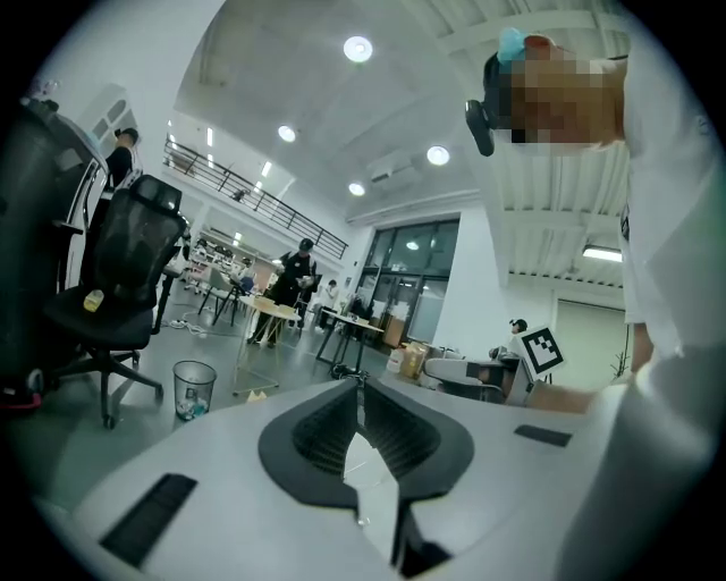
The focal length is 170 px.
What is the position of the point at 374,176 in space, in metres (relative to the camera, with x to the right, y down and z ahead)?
(0.369, -3.390, 4.436)

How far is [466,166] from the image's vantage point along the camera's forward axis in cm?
350.0

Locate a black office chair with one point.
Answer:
(123, 289)

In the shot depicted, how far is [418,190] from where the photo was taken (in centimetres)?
493.2

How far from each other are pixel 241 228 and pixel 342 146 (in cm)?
403.0

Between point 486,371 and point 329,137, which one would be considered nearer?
point 486,371

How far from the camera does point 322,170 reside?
5266 mm

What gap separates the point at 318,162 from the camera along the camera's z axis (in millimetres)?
4965

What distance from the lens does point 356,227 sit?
285.42 inches

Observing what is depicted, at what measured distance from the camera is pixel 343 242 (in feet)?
23.252

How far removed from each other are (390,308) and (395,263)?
59.99 inches

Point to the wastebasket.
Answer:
(194, 389)

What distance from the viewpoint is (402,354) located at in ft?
10.823

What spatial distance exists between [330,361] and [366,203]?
6.143m

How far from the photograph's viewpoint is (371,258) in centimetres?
650.4

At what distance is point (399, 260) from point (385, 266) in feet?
1.896

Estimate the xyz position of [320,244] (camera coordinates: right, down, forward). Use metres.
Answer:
(-1.635, -1.878, 6.467)

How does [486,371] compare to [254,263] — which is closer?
[486,371]

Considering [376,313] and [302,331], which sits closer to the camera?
[302,331]
